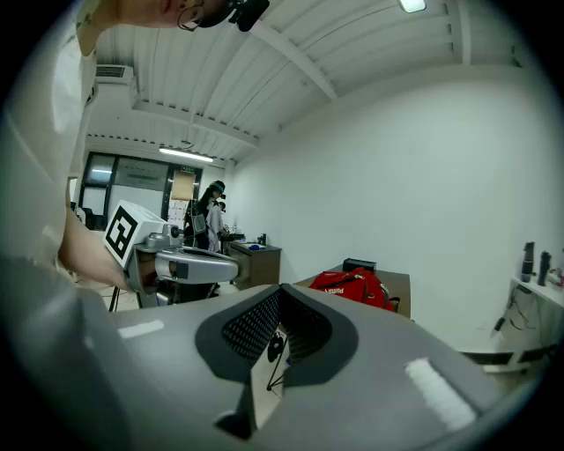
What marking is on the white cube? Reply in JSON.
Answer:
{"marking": "black and white square fiducial marker"}
Along the camera's viewing axis, how much farther is the spot at pixel (204, 178) than the spot at pixel (405, 194)?
Answer:
~2.91 m.
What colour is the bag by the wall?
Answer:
The bag by the wall is red.
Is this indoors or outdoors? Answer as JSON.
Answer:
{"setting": "indoors"}
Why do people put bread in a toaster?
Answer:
People toast bread to make it warm, brown and crisp.
farther from camera: the spot at pixel (333, 109) than the backpack @ (354, 287)?
Answer:
Yes.
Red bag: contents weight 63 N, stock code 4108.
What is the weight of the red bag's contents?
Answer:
The red bag's contents weigh 63 N.
